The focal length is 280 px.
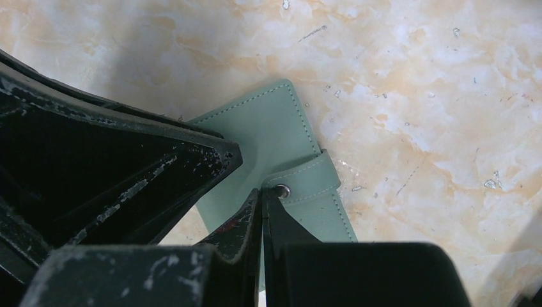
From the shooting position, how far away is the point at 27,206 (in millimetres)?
73

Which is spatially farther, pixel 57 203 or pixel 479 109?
pixel 479 109

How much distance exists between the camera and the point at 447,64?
0.533 feet

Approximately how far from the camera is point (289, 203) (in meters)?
0.161

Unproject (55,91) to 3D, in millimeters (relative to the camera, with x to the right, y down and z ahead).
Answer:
(-62, -18, 78)

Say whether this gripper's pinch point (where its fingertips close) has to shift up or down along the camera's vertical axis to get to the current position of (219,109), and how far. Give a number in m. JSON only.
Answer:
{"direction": "up", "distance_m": 0.046}

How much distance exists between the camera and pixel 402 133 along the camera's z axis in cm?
16.7

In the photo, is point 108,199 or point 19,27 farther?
point 19,27

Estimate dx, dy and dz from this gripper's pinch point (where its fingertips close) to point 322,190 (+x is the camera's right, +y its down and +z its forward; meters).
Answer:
(0.033, 0.000, 0.007)

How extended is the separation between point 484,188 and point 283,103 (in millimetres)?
139

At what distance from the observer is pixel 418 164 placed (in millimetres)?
170

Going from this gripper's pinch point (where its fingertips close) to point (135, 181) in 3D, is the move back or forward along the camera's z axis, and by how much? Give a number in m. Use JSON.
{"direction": "back", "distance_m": 0.055}

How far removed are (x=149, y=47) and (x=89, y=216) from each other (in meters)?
0.107

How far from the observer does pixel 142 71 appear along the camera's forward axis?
15.7 cm

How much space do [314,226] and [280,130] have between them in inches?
2.45

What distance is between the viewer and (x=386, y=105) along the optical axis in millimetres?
165

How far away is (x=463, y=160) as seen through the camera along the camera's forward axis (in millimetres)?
171

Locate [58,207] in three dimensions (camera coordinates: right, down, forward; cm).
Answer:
(-6.2, 1.5, 8.0)

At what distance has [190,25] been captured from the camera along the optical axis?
15.5cm

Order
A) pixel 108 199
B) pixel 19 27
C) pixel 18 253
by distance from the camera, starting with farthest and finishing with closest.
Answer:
pixel 19 27 → pixel 108 199 → pixel 18 253

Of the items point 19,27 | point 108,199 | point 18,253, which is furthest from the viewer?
point 19,27

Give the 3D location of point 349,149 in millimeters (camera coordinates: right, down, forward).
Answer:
(48, -3, 167)

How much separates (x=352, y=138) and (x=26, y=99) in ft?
0.484

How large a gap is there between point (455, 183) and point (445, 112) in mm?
45

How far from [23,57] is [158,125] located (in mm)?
122

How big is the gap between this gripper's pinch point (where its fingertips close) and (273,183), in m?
0.011
